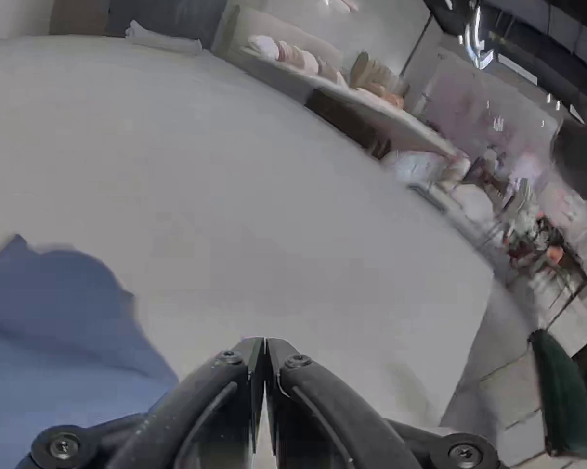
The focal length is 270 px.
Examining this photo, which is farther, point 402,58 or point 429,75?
point 429,75

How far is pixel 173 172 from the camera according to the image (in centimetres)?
26.4

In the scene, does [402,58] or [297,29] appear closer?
[297,29]

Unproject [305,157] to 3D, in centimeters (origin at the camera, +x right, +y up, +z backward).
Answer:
(2.2, 13.6, -46.8)

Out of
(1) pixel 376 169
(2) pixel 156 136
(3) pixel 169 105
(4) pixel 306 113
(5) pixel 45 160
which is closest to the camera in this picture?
(5) pixel 45 160

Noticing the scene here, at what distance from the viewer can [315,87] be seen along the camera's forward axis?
1785 mm

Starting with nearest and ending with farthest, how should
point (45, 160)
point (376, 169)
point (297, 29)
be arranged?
1. point (45, 160)
2. point (376, 169)
3. point (297, 29)

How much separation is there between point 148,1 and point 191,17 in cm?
49.7

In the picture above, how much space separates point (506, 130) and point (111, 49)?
22.080 ft

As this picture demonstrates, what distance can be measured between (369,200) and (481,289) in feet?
0.91

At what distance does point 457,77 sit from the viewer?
4837mm

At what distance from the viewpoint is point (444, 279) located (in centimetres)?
38.7

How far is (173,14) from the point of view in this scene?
6.275ft

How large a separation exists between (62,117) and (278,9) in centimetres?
334.9

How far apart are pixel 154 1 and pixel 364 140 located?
233.7 cm

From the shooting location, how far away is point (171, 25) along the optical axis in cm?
199.3

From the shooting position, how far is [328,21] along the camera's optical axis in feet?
9.72

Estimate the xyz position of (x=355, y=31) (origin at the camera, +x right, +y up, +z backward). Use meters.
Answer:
(0.994, 3.030, -3.315)

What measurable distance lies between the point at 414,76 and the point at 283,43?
398.2 centimetres

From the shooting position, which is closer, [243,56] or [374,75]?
[243,56]

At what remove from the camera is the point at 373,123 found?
1529mm

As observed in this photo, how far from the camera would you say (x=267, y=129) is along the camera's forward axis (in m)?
0.50

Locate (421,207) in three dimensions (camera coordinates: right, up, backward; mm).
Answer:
(292, 60, -584)
